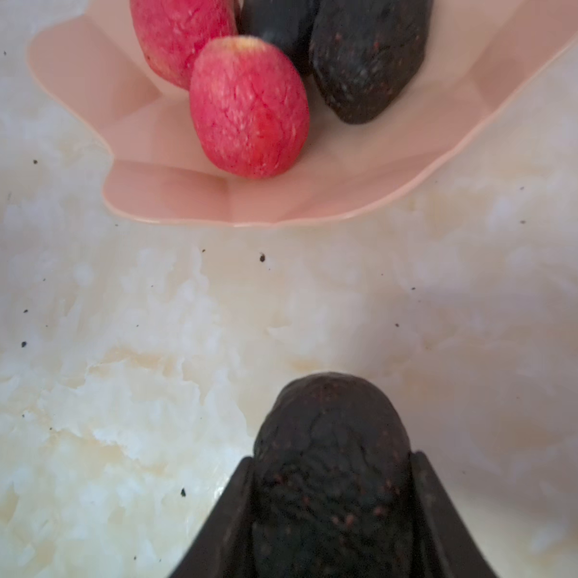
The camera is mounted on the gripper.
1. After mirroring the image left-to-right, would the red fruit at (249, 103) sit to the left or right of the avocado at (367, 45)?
Right
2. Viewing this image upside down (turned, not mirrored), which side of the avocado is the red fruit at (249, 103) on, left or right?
Right
